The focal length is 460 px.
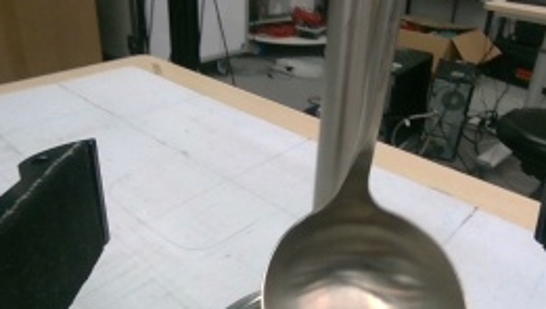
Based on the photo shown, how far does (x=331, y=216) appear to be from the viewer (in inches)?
8.34

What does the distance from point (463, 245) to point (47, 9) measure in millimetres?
2033

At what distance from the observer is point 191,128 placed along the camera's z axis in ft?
1.830

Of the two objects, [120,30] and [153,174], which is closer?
[153,174]

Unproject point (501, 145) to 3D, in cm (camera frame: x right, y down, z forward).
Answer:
(100.8, -4.3, 200.8)

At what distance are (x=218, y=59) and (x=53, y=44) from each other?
1.075 metres

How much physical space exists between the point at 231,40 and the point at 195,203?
2471mm

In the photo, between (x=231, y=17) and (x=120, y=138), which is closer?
(x=120, y=138)

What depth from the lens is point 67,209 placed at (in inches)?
2.95

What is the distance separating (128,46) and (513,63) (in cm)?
242.0

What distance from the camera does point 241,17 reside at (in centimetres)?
277.1

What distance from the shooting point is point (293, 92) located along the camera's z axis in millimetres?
2611

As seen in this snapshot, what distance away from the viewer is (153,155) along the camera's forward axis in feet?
1.625

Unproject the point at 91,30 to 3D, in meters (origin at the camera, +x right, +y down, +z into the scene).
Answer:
(-0.846, -0.579, 2.085)

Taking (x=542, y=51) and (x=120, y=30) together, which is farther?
(x=120, y=30)

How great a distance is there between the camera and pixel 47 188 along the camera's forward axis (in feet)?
0.226

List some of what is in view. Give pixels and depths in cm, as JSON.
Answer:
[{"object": "stand", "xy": [358, 44], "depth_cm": 16.9}, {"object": "ladle", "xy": [365, 299], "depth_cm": 21.9}]

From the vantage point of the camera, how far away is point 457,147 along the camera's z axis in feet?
6.269
